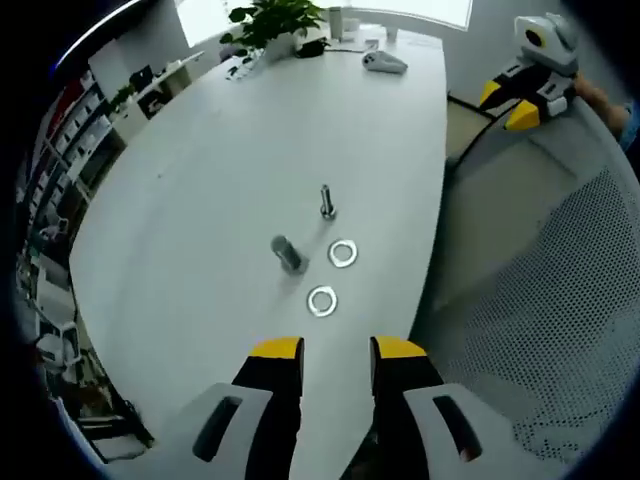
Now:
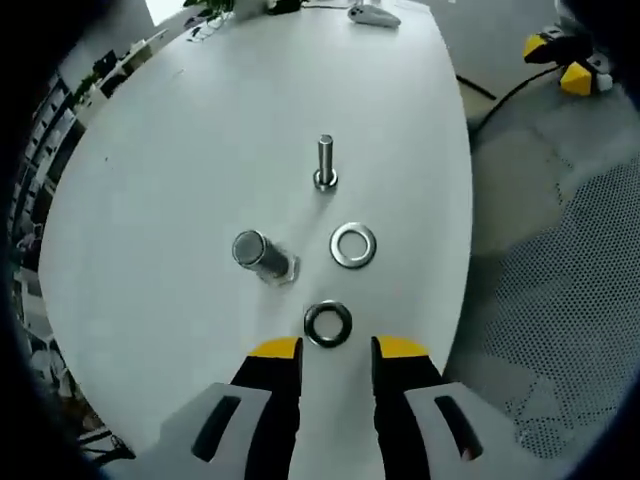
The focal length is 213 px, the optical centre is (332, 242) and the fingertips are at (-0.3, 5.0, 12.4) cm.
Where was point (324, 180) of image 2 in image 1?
[327, 211]
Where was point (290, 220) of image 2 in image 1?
[304, 236]
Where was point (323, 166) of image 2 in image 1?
[325, 203]
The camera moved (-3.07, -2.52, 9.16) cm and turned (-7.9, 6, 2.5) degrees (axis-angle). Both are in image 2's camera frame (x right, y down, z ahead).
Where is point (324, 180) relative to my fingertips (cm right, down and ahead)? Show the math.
Match in image 1: (327, 211)
Lens distortion: small
Without the rotation = (327, 211) rotated by (7.9, -6, -2.5) degrees = (302, 181)
Parallax in x = 302 − 324 = -22 px
Pixels from centre = 302 − 332 = -30 px
Depth = (focal length × move right − pixels from centre × move ahead) / parallax = (213 × (-3.07) − (-30) × 9.16) / (-22) = (-653.91 − (-274.8)) / (-22) = -379.11 / (-22) = 17.2 cm
Right of the camera ≈ -0.7 cm
Down from the camera ≈ -5.2 cm
From the fingertips = (right, down, depth) − fingertips = (-0.7, -5.2, 17.2) − (-0.3, 5.0, 12.4) = (-0.4, -10.2, 4.8) cm
Between the fingers? no
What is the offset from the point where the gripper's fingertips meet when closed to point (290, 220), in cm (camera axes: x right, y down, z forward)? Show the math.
Match in image 1: (304, 236)
Lens distortion: too large to triangulate
Estimated depth ≈ 17.4 cm
Right of the camera = (x − centre x) × depth / focal length = (290 − 332) × 17.4 / 213 = -3.4 cm
Down from the camera = (y − centre y) × depth / focal length = (220 − 242) × 17.4 / 213 = -1.8 cm
From the fingertips = (right, down, depth) − fingertips = (-3.4, -1.8, 17.4) − (-0.3, 5.0, 12.4) = (-3.1, -6.8, 5.0) cm
Between the fingers? no
